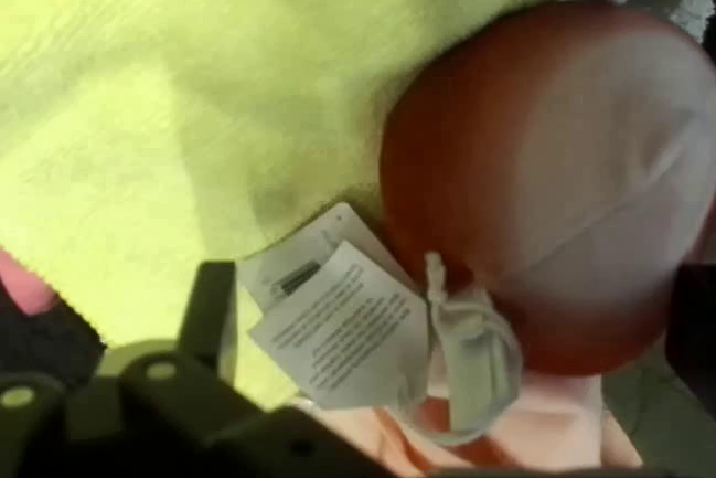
Side to side, the width of the rounded red-and-white plush toy at (564, 187) is about 6 cm.
The rounded red-and-white plush toy at (564, 187) is at a depth of 14 cm.
